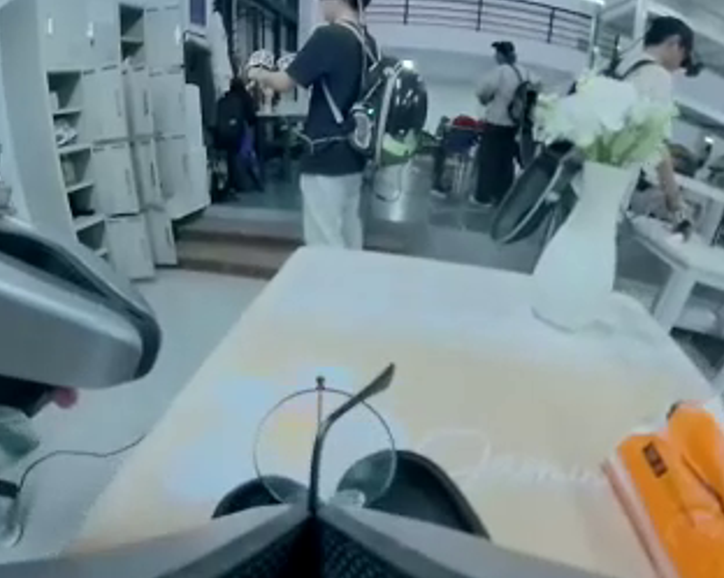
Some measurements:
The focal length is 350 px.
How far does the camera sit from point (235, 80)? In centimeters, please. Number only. 287
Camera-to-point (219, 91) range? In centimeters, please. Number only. 280
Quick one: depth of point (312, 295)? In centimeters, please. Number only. 46
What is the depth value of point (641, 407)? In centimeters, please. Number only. 31
